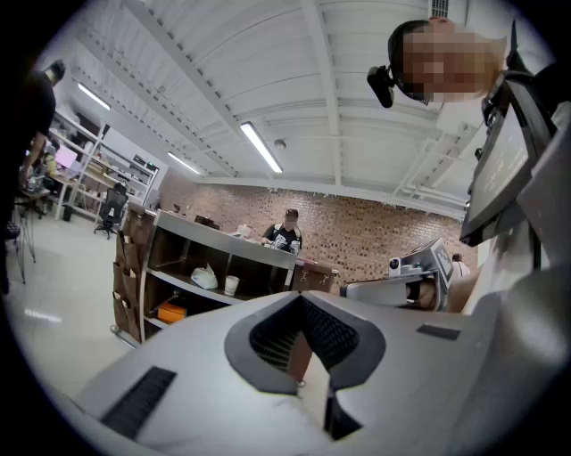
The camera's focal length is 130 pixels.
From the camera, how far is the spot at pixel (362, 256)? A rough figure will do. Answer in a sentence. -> The depth is 213 centimetres.
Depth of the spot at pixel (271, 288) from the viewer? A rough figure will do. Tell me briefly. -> Roughly 93 centimetres.
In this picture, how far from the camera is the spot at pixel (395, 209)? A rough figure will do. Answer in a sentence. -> The depth is 209 centimetres.
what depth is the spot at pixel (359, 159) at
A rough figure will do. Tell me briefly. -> About 193 centimetres from the camera.
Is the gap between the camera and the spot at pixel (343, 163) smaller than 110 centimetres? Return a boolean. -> False
